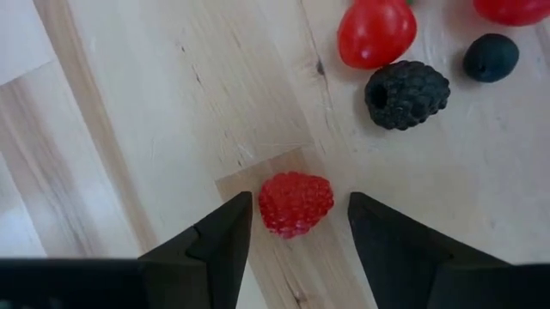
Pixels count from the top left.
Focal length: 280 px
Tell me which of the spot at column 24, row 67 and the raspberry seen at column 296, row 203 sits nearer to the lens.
The raspberry seen at column 296, row 203.
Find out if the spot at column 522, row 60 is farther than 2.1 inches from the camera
Yep.
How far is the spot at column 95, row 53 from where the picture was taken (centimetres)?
About 10.7 centimetres.
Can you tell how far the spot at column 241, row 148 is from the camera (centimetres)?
About 10.4 centimetres.
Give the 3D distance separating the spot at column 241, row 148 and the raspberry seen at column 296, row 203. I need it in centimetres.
About 3.1 centimetres.
